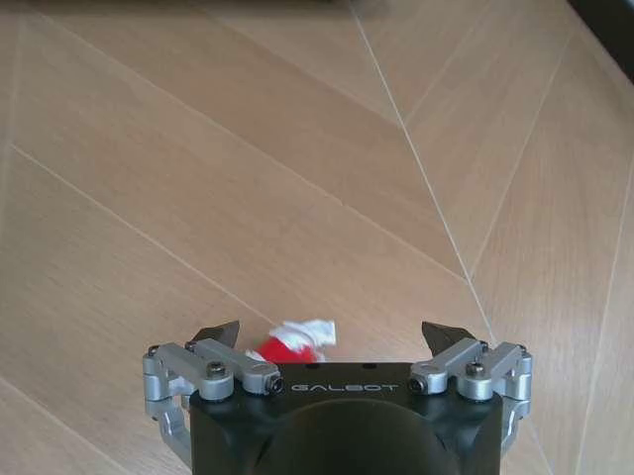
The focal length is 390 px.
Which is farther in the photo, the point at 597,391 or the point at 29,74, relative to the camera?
the point at 29,74

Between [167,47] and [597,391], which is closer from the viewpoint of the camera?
[597,391]

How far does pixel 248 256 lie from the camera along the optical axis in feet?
1.122

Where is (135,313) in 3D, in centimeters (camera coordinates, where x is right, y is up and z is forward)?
(-13.9, -5.6, 30.1)

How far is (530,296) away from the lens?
38.1cm

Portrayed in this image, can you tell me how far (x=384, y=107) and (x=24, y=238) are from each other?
394 mm

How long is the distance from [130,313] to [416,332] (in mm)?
236

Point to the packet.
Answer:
(291, 343)

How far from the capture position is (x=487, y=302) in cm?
36.8

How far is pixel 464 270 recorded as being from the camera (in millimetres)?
379

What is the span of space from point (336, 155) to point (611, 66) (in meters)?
0.539

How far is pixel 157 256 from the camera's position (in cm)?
32.5

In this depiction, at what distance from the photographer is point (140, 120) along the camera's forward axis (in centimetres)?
38.8

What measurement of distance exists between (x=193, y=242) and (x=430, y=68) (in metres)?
0.404

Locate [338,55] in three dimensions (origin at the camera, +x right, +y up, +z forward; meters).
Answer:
(0.032, 0.237, 0.493)

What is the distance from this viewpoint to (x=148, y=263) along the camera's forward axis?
1.053ft

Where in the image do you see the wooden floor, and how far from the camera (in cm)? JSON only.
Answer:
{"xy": [297, 179], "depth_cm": 39.1}

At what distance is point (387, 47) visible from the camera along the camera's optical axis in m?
0.526

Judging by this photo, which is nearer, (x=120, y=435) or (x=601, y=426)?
(x=120, y=435)
